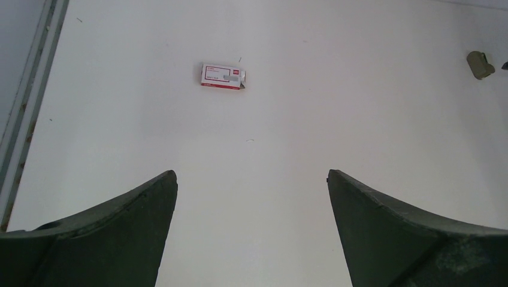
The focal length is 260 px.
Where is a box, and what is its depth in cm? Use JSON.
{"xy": [221, 76], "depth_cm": 45.1}
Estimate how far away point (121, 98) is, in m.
0.420
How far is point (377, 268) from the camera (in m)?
0.090
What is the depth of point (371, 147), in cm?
47.5
